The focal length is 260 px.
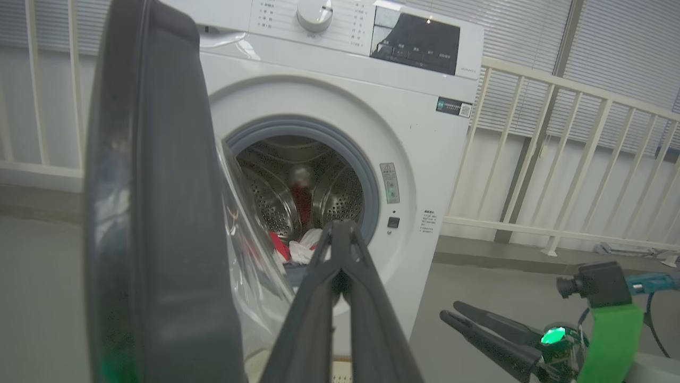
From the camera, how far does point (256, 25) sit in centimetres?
42.1

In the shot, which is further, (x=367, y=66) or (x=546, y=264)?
(x=546, y=264)

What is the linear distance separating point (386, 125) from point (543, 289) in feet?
4.08

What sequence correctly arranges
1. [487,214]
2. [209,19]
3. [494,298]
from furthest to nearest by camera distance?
[487,214], [494,298], [209,19]

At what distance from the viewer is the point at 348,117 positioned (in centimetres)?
45.9

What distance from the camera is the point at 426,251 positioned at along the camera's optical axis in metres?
0.52

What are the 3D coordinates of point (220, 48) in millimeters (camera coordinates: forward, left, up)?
(421, 195, 225)

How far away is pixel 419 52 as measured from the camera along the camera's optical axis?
45.1 cm

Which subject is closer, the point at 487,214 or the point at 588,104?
the point at 588,104

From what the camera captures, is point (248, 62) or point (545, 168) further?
point (545, 168)

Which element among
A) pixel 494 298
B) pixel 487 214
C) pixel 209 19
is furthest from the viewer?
pixel 487 214

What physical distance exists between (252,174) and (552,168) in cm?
134.1

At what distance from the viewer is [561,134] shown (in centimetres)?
116.5

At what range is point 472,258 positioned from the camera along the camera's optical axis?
130.4cm

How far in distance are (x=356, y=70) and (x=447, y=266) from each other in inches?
45.22

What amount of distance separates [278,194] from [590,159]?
1404 mm

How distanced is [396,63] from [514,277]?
1271 millimetres

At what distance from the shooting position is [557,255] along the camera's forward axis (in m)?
1.29

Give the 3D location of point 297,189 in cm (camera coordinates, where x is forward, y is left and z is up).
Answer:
(83.8, 13.4, -1.3)

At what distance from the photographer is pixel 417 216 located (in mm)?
498

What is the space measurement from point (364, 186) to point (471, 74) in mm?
277

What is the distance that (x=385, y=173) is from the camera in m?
0.49

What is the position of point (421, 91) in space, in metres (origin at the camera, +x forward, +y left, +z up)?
(0.457, -0.144, 0.165)
